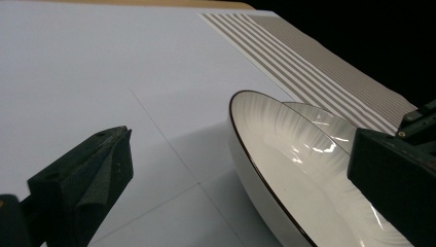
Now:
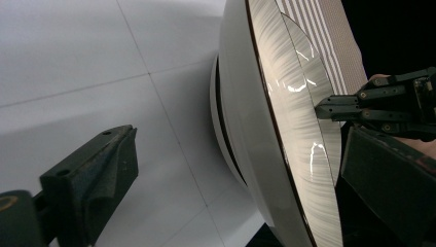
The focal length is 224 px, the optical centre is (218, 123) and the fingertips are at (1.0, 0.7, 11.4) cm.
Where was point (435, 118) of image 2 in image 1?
out of view
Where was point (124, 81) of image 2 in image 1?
[182, 194]
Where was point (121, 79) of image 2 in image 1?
[180, 193]
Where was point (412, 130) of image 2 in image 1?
out of view
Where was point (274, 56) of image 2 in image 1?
[295, 133]
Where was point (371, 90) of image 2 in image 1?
[409, 126]
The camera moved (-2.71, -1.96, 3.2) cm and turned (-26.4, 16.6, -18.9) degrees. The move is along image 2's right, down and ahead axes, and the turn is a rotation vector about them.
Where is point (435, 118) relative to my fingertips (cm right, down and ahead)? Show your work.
Match in image 1: out of view, so can't triangulate
Estimated depth ~ 20.9 cm
Right of the camera ~ 20.5 cm
Down from the camera ~ -0.5 cm
From the fingertips = (right, down, depth) - fingertips = (20.5, -0.5, 20.9) - (1.0, 0.7, 11.4) = (19.5, -1.2, 9.5) cm
Between the fingers? no
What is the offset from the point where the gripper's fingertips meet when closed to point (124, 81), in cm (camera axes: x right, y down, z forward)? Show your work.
Match in image 1: (182, 194)
Lens distortion: small
Corrected for the turn = (182, 194) rotated by (26.4, -16.6, 18.9) degrees = (106, 63)
Disparity in x = 106 - 124 = -18 px
Pixels from centre = 106 - 218 = -112 px
Depth = (focal length * move right - pixels from centre * move ahead) / disparity = (224 * (-2.71) - (-112) * 3.2) / (-18) = (-607.04 - (-358.4)) / (-18) = -248.64 / (-18) = 13.8 cm
Right of the camera = (x - centre x) * depth / focal length = (124 - 218) * 13.8 / 224 = -5.8 cm
Down from the camera = (y - centre y) * depth / focal length = (81 - 123) * 13.8 / 224 = -2.6 cm
From the fingertips = (right, down, depth) - fingertips = (-5.8, -2.6, 13.8) - (1.0, 0.7, 11.4) = (-6.8, -3.3, 2.4) cm
Between the fingers? no
